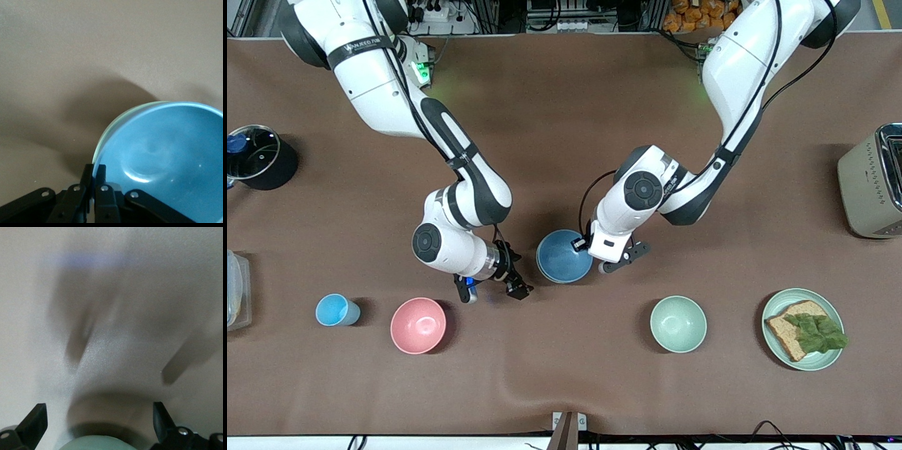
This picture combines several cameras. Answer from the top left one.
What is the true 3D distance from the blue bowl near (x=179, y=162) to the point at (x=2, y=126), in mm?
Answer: The vector from the blue bowl near (x=179, y=162) to the point at (x=2, y=126) has a length of 195 mm.
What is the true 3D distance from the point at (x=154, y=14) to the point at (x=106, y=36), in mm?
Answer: The vector from the point at (x=154, y=14) to the point at (x=106, y=36) has a length of 55 mm.
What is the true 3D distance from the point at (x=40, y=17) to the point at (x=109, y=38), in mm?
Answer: The vector from the point at (x=40, y=17) to the point at (x=109, y=38) has a length of 68 mm.
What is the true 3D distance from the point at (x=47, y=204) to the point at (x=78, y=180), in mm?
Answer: The vector from the point at (x=47, y=204) to the point at (x=78, y=180) has a length of 121 mm.
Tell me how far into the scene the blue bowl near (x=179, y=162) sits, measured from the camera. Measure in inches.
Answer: The range from the camera to the blue bowl near (x=179, y=162) is 7.8 in.
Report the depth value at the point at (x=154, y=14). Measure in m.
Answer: The range from the camera to the point at (x=154, y=14) is 0.189 m.
